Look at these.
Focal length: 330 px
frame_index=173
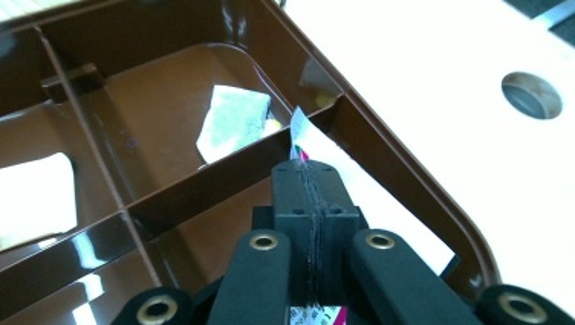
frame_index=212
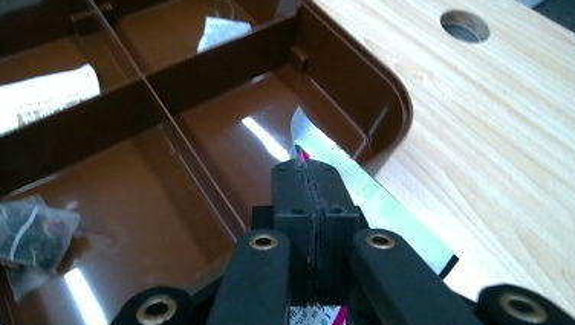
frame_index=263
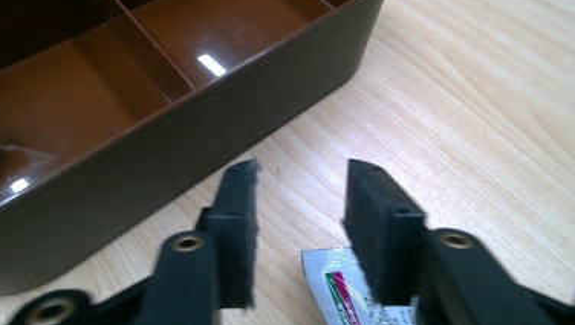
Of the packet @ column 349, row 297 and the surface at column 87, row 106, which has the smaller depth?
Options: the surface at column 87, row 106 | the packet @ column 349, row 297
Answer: the packet @ column 349, row 297
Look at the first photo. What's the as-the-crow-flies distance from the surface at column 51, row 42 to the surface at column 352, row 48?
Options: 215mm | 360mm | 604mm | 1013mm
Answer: 215mm
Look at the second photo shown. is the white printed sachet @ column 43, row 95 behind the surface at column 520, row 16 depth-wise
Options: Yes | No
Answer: No
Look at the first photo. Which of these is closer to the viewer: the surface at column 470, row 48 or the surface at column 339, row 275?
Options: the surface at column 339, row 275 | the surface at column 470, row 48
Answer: the surface at column 339, row 275
